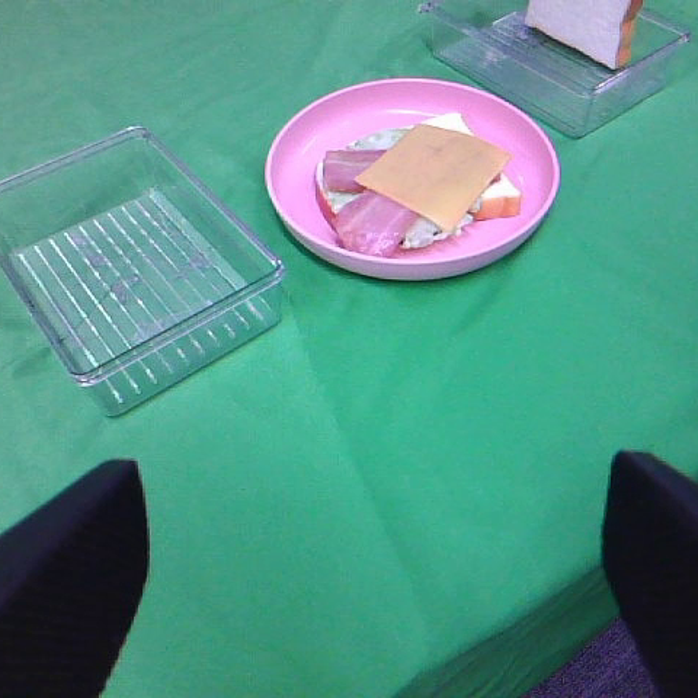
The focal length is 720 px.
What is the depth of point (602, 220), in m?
0.522
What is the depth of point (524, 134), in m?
0.548
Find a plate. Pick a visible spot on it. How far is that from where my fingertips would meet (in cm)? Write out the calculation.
Where the fingertips would meet: pixel (372, 505), depth ~ 12.1 cm
Plate: pixel (348, 115), depth ~ 57.8 cm
Ahead = object depth - fingertip depth = 57.8 - 12.1 = 45.7 cm
Right of the fingertips ~ -2.0 cm
Down from the fingertips ~ -19.4 cm
Straight-line distance = sqrt(ahead**2 + right**2 + down**2) = sqrt(45.7**2 + (-2.0)**2 + (-19.4)**2) = 49.7 cm
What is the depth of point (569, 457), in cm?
39.9
